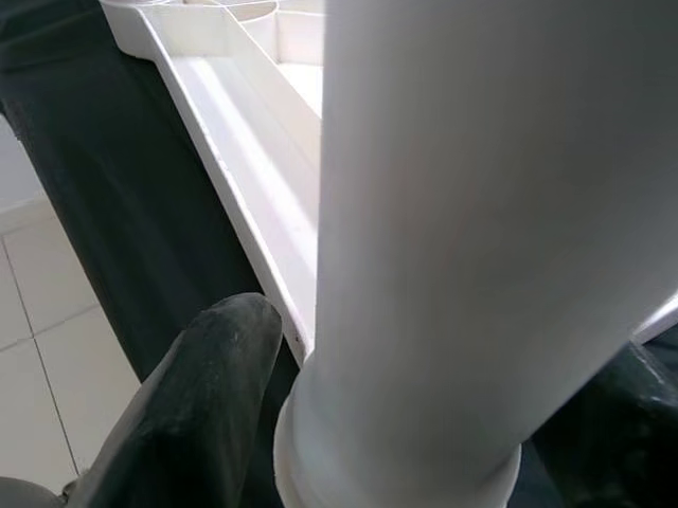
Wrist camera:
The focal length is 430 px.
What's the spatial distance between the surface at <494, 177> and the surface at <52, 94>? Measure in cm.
~31 cm.
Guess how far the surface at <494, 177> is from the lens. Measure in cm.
~6 cm.
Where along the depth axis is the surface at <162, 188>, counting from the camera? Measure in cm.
~22 cm.
